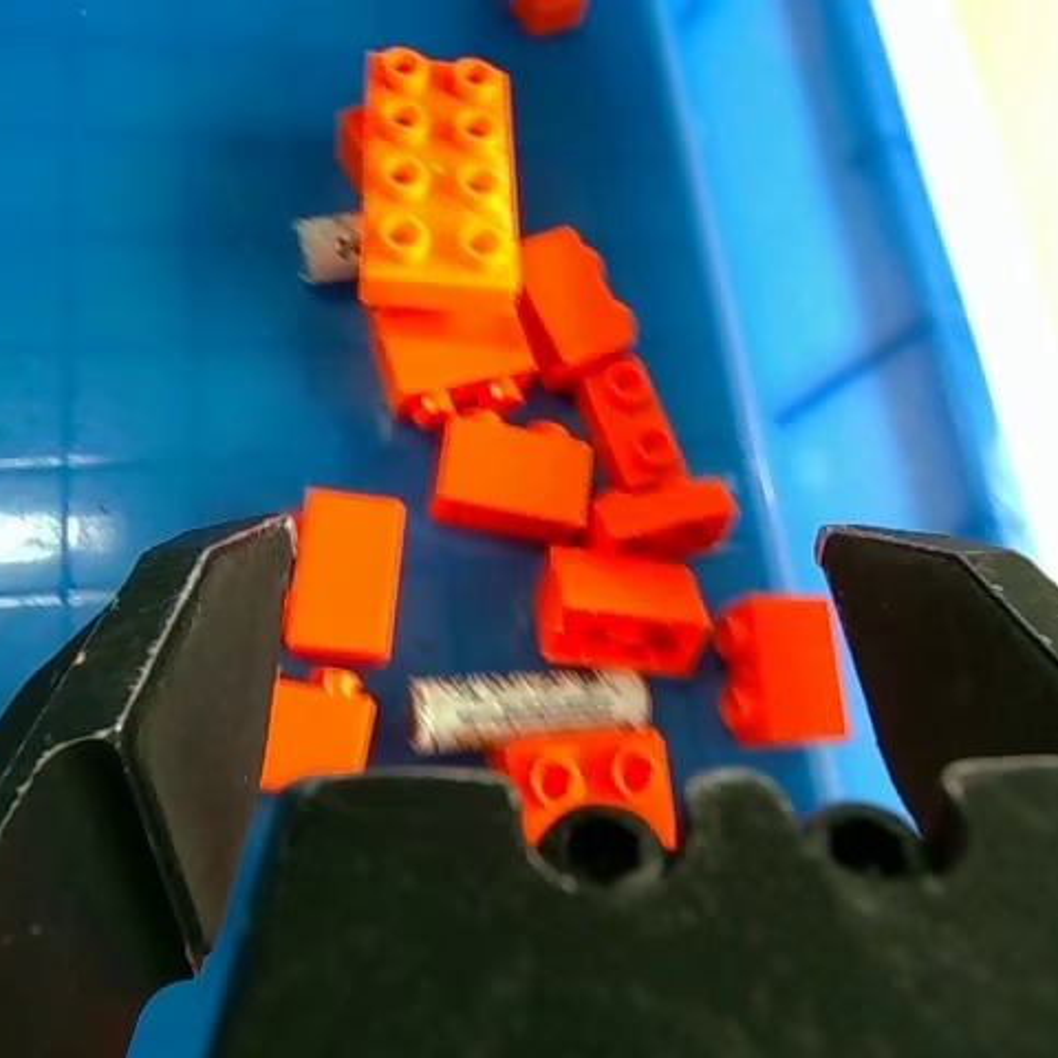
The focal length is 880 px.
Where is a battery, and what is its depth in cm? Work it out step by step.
Position in the image: (461, 715)
Edges: (412, 716), (649, 704)
Span in pixels = √((649 - 412)² + (716 - 704)²) = 237 px
True span ≈ 4.4 cm
Depth = focal length × true span / span in pixels = 880 × 4.4 / 237 = 16.3 cm
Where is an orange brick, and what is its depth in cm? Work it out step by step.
Position in the image: (340, 616)
Edges: (334, 662), (355, 494)
Span in pixels = √((355 - 334)² + (662 - 494)²) = 169 px
True span ≈ 3.1 cm
Depth = focal length × true span / span in pixels = 880 × 3.1 / 169 = 16.1 cm
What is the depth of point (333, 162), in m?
0.203
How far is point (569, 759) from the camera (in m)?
0.146
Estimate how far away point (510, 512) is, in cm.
16.7
